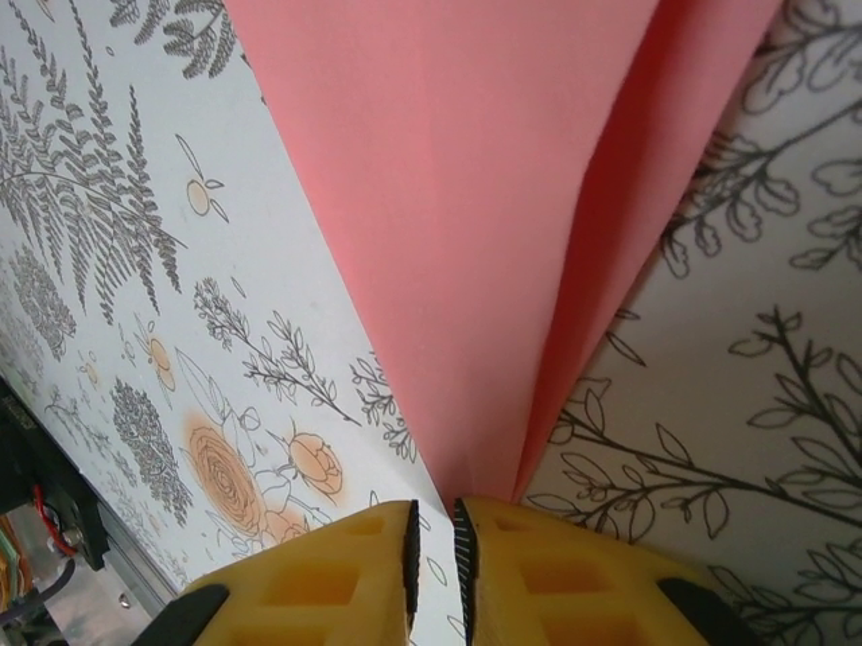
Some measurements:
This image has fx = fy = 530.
<question>What lateral correction lines the TCP up with the pink paper at (698, 46)? Round it. Use a full sentence.</question>
<answer>The lateral shift required before the jaws line up with the pink paper at (698, 46) is 2 centimetres to the right.</answer>
<question>Gripper-to-salmon-pink paper sheet at (441, 124) alignment offset, please. Round it. Use a full sentence.</question>
<answer>For the TCP to aim directly at the salmon-pink paper sheet at (441, 124), the required in-plane correction is 0 centimetres to the left and 7 centimetres up.</answer>
<question>In the wrist camera, up or down from the end effector centerline, how far is the pink paper at (698, 46)? Round it. Use a full sentence.</question>
<answer>In the wrist camera image, the vertical offset of the pink paper at (698, 46) from the gripper's pointing line is 7 centimetres up.</answer>
